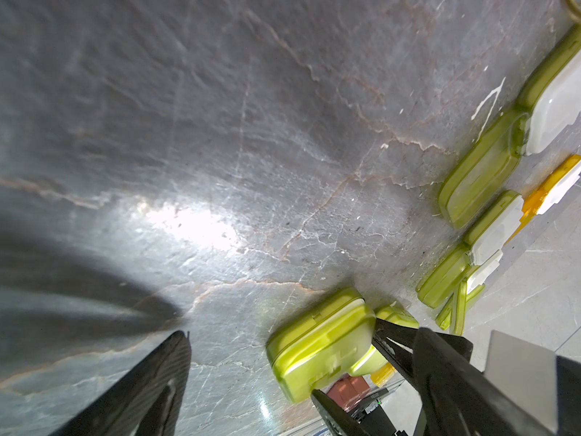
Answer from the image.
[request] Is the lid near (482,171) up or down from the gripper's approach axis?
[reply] Up
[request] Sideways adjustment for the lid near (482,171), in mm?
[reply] Right 118 mm
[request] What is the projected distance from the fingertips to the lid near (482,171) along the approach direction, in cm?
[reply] 9.0 cm
